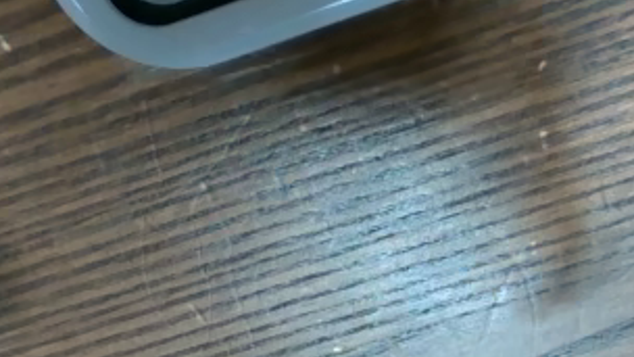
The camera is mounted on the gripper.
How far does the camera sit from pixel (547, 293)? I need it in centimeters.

11.0 centimeters from the camera.

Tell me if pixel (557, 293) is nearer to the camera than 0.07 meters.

no

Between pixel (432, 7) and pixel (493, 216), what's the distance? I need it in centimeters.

3.4 centimeters or so.

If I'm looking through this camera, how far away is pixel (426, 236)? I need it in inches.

Looks like 4.1 inches.

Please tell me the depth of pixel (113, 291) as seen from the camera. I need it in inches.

4.2 inches or so.

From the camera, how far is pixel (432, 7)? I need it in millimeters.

87 millimeters or so.

